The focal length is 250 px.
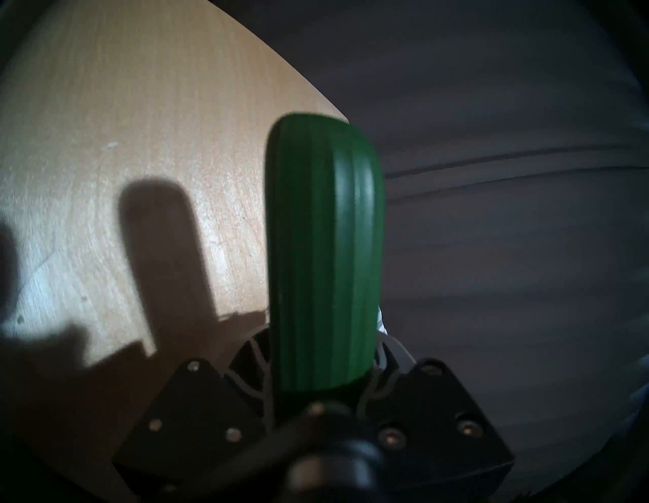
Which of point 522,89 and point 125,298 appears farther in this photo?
point 522,89

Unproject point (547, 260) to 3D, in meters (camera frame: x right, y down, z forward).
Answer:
(0.804, 0.038, 0.754)

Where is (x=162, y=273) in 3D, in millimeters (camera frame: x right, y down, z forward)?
(-57, 9, 84)

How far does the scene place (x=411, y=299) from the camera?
97.9 cm

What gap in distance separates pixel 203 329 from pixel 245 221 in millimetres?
57

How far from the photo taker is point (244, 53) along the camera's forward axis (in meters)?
0.137

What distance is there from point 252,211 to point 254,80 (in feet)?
0.284

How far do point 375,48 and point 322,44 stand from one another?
0.209 meters

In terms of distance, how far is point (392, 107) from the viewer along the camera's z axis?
0.834 m

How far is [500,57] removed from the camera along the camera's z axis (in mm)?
655

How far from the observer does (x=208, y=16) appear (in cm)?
10.6

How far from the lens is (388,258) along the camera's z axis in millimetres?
977

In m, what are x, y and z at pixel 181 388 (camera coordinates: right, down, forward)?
(-0.041, 0.041, 0.066)

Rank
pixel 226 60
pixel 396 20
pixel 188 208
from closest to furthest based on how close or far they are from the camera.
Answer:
pixel 188 208 < pixel 226 60 < pixel 396 20

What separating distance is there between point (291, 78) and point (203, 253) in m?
0.174

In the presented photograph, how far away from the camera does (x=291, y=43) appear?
2.916ft

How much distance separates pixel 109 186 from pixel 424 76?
1.001 meters

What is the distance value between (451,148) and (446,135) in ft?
0.153

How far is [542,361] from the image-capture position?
809 mm

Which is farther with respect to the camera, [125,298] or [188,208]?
[188,208]

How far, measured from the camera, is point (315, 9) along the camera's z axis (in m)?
0.819

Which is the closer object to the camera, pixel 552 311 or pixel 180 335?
pixel 180 335

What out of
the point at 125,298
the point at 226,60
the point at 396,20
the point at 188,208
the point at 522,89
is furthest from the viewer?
the point at 396,20
